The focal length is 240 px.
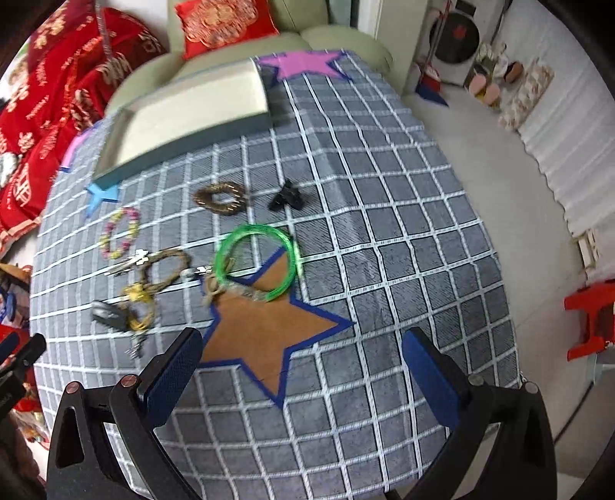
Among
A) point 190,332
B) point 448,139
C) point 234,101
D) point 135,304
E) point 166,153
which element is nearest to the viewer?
point 190,332

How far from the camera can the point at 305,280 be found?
222 mm

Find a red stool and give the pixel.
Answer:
(592, 319)

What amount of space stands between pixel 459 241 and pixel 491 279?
0.061 meters

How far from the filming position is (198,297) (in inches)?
8.60

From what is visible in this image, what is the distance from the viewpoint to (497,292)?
0.677 ft

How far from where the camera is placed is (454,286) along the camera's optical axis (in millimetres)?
215

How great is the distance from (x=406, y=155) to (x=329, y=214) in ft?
0.486

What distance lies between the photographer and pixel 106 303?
0.213 metres

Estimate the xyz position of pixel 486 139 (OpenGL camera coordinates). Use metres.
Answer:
(1.246, 0.833, -1.056)

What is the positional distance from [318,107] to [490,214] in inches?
43.43

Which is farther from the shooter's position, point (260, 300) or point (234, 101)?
point (234, 101)

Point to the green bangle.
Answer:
(257, 262)

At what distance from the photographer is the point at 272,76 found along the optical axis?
0.336m

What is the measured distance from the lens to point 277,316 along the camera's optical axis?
0.212m

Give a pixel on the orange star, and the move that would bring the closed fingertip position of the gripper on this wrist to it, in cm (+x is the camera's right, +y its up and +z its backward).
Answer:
[265,330], offset (-3.4, -2.5, -7.9)

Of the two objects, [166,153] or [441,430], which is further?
[166,153]

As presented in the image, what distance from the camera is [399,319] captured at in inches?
8.17

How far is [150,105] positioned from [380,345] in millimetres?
567

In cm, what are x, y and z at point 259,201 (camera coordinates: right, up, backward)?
(-4.6, 6.7, -25.0)
